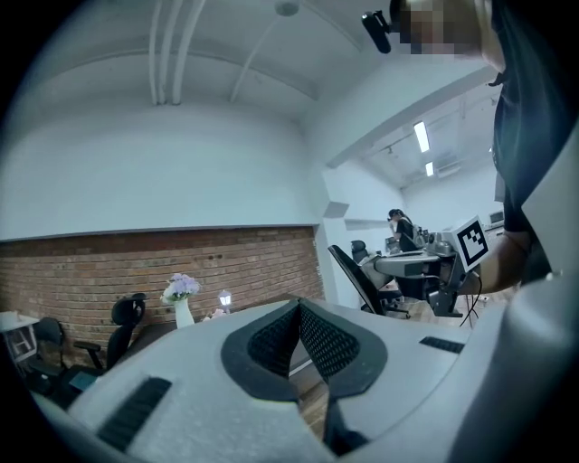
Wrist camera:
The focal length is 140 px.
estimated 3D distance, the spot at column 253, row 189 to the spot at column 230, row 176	0.234 m
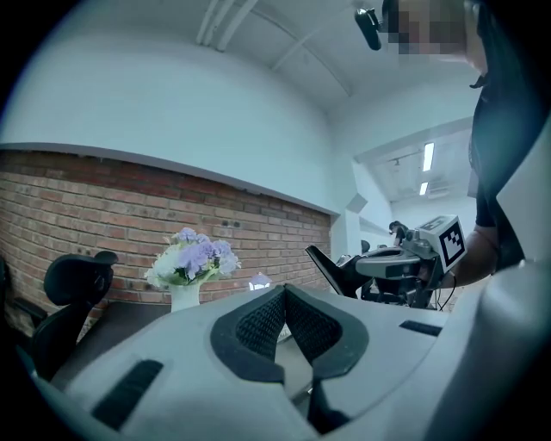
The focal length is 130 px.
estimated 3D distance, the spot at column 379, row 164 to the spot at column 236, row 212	3.664 m
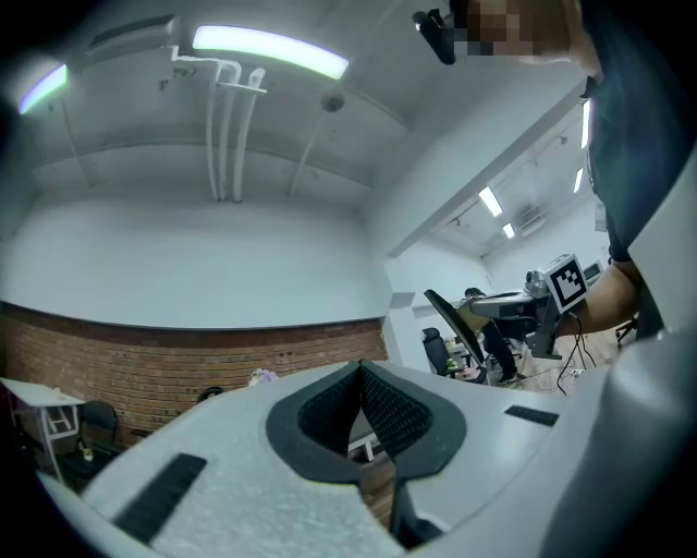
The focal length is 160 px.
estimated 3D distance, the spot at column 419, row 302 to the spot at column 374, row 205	1.527 m
